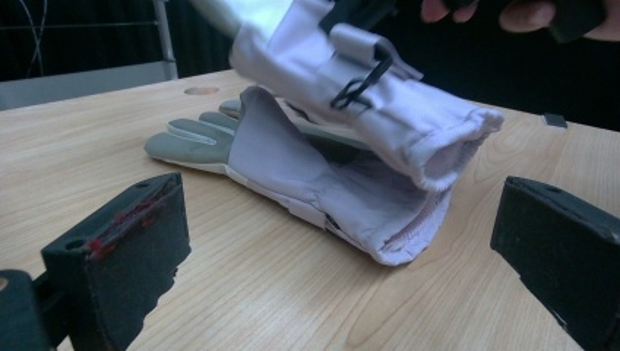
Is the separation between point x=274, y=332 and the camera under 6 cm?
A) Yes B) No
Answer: B) No
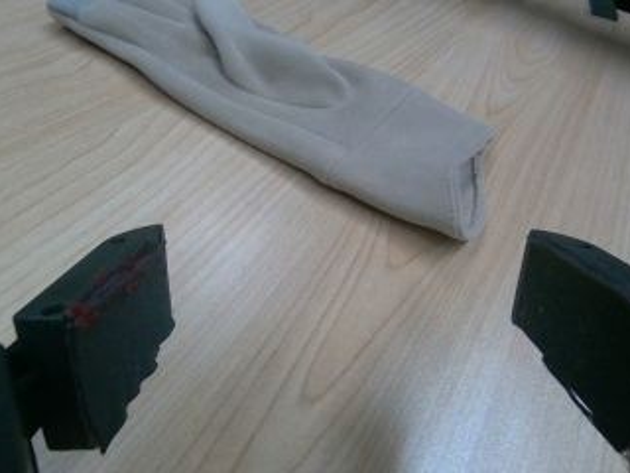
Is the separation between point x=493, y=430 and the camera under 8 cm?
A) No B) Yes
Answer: A) No
